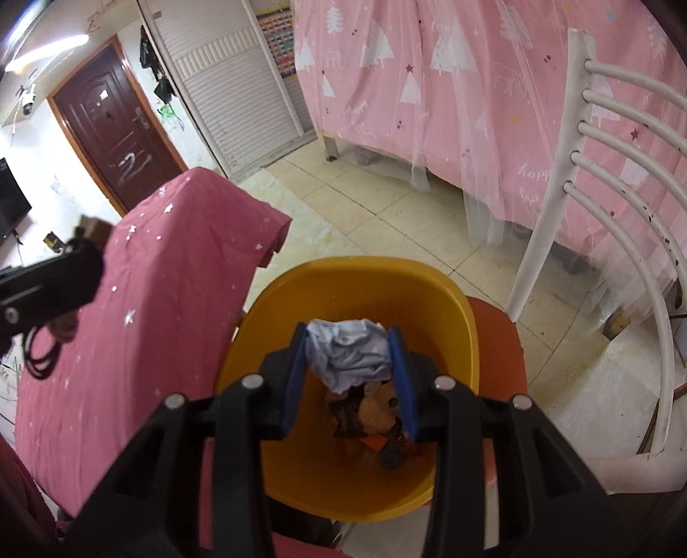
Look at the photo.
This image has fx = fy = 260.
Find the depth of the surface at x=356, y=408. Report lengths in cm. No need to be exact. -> About 34 cm from the camera.
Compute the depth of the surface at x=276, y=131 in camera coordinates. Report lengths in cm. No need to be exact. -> I'd estimate 197 cm.
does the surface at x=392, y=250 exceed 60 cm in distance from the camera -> yes
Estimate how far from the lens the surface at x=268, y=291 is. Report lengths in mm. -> Approximately 259 mm.
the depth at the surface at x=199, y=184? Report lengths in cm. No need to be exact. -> The camera is 26 cm from the surface at x=199, y=184.
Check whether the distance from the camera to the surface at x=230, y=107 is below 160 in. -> yes
